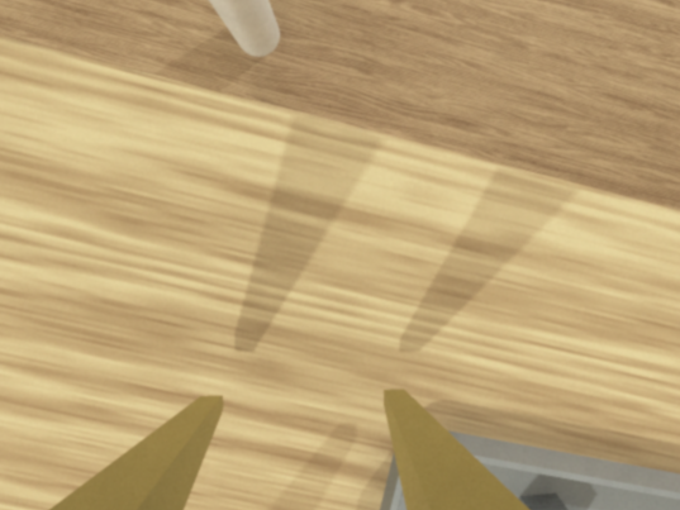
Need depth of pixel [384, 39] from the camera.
approx. 82.0 centimeters
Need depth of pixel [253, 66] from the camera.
approx. 82.8 centimeters
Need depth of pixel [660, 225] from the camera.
approx. 15.3 centimeters
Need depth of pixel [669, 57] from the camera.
approx. 82.8 centimeters
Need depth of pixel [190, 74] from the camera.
approx. 83.0 centimeters
